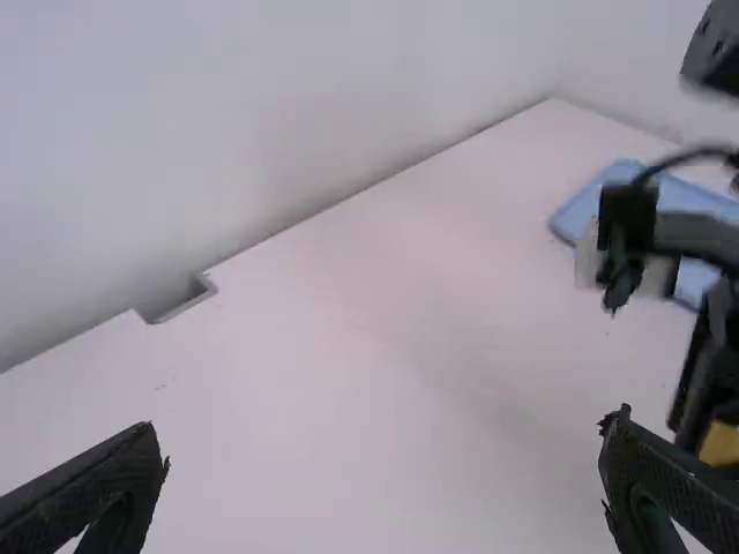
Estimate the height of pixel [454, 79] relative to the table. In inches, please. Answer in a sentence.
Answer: Pixel [454, 79] is 3.8 inches above the table.
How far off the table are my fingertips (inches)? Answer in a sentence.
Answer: The fingertips are 8.5 inches off the table.
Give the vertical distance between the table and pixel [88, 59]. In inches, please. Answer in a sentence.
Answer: Pixel [88, 59] is 7.5 inches above the table.
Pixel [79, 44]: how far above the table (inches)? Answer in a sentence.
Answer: Pixel [79, 44] is 7.9 inches above the table.
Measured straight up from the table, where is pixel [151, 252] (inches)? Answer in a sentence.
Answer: Pixel [151, 252] is 1.1 inches above the table.
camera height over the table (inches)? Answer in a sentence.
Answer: The camera is 12.0 inches above the table.
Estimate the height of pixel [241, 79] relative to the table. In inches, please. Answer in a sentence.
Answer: Pixel [241, 79] is 6.2 inches above the table.
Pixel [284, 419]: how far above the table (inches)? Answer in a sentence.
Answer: Relative to the table, the height of pixel [284, 419] is 0.0 inches.
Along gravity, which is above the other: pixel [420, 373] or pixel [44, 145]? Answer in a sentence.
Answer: Of pixel [420, 373] and pixel [44, 145], pixel [44, 145] is higher.
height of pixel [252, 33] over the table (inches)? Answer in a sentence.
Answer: Relative to the table, the height of pixel [252, 33] is 7.5 inches.
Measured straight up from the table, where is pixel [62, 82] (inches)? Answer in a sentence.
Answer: Relative to the table, the height of pixel [62, 82] is 7.1 inches.
